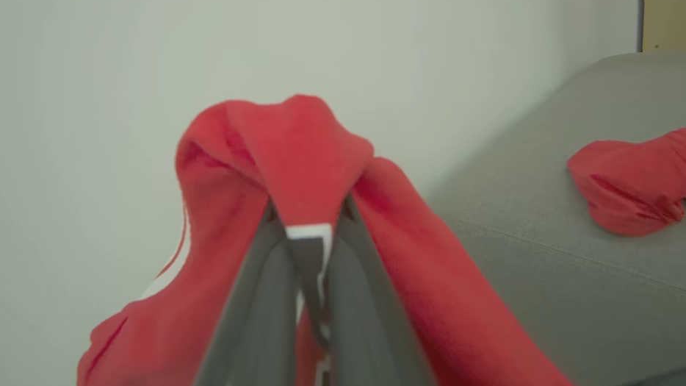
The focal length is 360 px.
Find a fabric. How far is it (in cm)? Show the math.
Pixel: (634, 178)
Endpoints: (656, 138), (669, 224)
Span in pixels = √((669 − 656)² + (224 − 138)²) = 87 px
Physical span ≈ 10.5 cm
Depth = focal length × physical span ÷ span in pixels = 360 × 10.5 ÷ 87 = 43.4 cm
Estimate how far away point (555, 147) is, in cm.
63.6
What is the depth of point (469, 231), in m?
0.562
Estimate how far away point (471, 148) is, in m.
0.768
